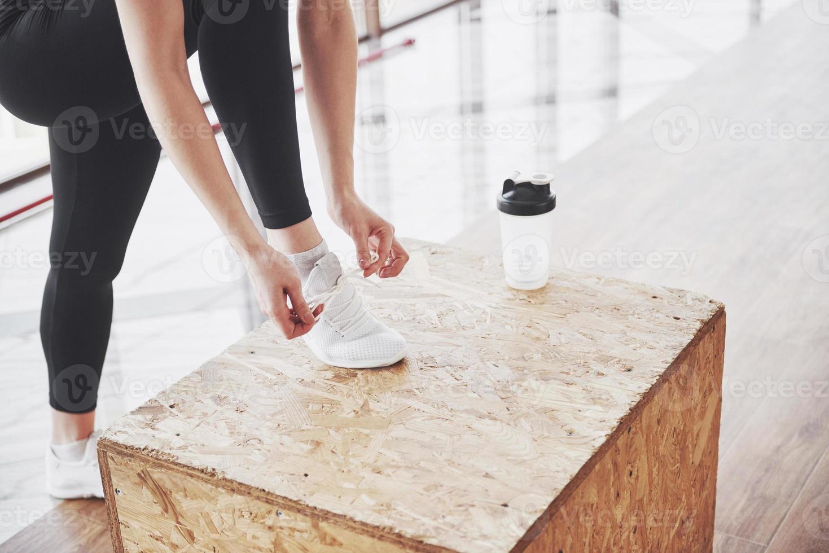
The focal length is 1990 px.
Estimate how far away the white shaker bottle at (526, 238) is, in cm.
333.0
